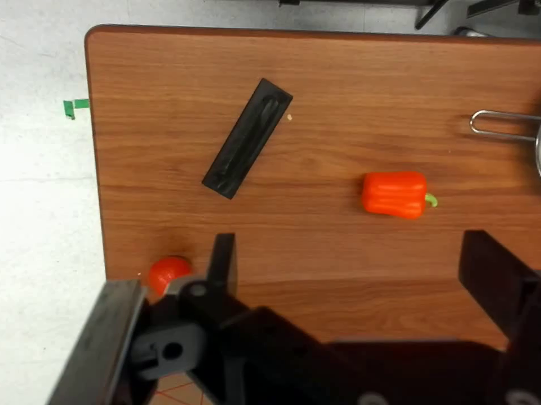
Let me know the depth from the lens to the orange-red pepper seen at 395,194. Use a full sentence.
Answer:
Seen from the camera, the orange-red pepper seen at 395,194 lies at a depth of 38.9 cm.
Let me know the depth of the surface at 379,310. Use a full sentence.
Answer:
Seen from the camera, the surface at 379,310 lies at a depth of 47.1 cm.
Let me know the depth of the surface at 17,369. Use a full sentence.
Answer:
Seen from the camera, the surface at 17,369 lies at a depth of 134.3 cm.
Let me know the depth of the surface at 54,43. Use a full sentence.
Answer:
Seen from the camera, the surface at 54,43 lies at a depth of 104.4 cm.
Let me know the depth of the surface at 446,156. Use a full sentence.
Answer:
Seen from the camera, the surface at 446,156 lies at a depth of 41.8 cm.
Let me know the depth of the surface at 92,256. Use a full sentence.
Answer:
Seen from the camera, the surface at 92,256 lies at a depth of 122.2 cm.
